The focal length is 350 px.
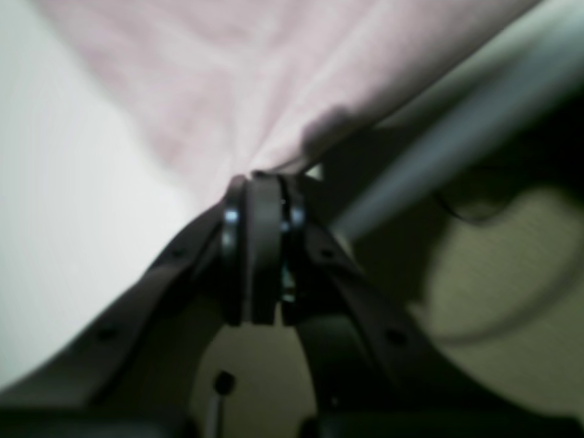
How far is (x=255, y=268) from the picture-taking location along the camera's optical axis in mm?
94

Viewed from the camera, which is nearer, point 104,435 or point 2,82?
point 104,435

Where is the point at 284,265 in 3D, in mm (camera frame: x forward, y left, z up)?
(97, 2, -13)

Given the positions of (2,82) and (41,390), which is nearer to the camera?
(41,390)

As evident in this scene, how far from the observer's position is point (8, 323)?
264 mm

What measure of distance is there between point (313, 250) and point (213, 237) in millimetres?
27

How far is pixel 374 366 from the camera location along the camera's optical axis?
0.061 metres

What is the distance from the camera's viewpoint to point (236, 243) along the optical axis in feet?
0.308

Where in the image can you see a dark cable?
(520, 313)

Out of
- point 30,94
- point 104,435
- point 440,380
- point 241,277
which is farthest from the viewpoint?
point 30,94

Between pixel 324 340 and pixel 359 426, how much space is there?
44 mm

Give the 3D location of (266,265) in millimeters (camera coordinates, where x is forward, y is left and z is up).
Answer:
(94, 7, -12)

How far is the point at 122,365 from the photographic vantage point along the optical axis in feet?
0.176

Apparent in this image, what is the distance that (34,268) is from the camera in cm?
24.3

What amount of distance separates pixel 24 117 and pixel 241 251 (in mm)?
227

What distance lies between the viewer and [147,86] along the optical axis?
193mm

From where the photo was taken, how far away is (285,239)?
3.85 inches
